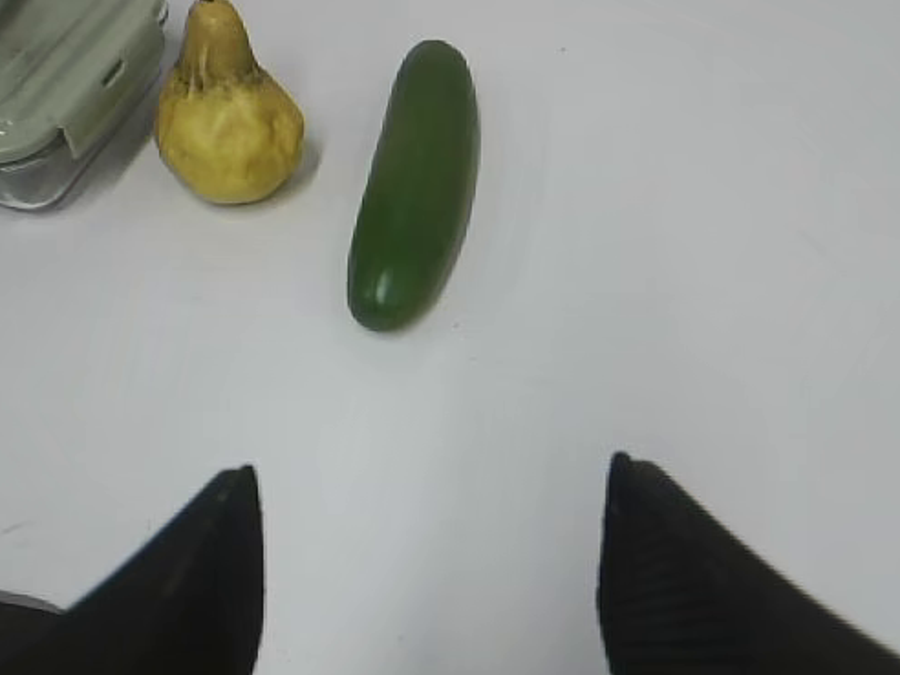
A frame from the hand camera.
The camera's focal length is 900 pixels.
Between the cucumber and the pear, which would max() with key set to pixel x return, the cucumber or the pear? Return JSON.
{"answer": "the cucumber"}
Which has fewer pixel columns between it and the image's left edge: the pear or the cucumber? Return JSON.
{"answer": "the pear"}
